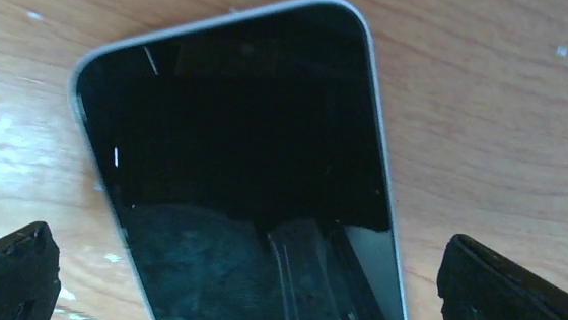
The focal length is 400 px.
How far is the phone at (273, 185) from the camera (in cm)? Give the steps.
Actual span ≈ 7.2 cm
Edges: (111, 206), (389, 171)
Span in the image = sqrt((389 - 111)^2 + (206 - 171)^2) = 280 px
Depth = focal length * actual span / span in the image = 400 * 7.2 / 280 = 10.3 cm
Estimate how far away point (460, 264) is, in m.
0.09
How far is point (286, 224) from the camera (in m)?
0.10
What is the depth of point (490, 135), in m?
0.11
